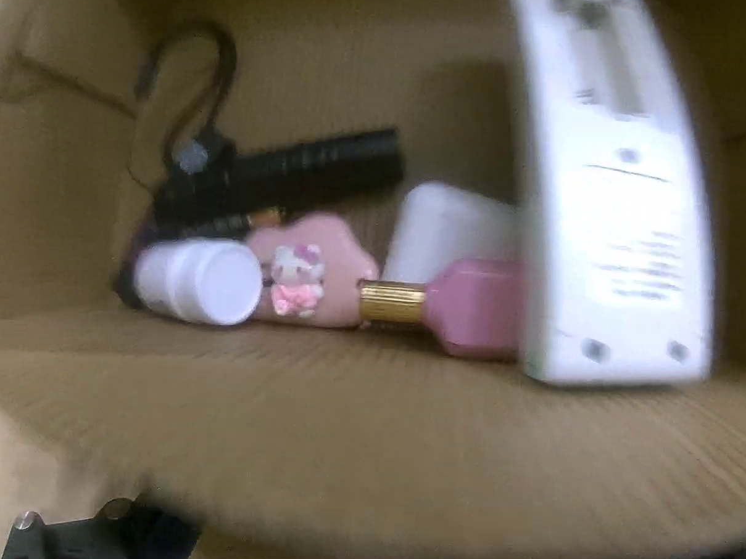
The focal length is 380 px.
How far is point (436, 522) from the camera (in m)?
0.035
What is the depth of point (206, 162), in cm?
12.1
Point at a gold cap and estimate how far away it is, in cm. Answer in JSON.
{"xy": [392, 302], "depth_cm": 9.7}
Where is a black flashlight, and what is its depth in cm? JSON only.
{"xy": [302, 166], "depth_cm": 11.1}
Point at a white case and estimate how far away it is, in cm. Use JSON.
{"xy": [444, 228], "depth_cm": 10.4}
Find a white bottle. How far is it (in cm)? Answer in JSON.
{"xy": [203, 280], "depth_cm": 9.8}
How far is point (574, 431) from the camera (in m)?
0.055
